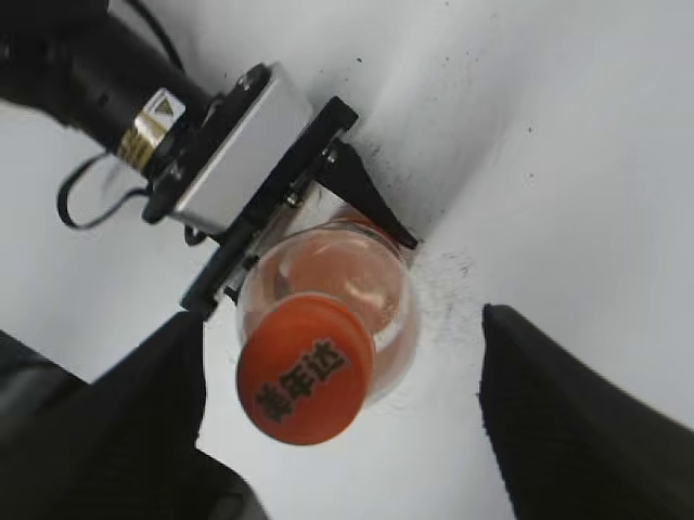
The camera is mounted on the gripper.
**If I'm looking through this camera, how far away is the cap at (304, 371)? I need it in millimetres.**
109

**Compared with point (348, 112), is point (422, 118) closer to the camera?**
No

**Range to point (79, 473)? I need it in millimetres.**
66

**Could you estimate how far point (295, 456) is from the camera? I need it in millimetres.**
368

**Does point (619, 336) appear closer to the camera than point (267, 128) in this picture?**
No

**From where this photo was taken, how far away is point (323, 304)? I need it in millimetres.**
117

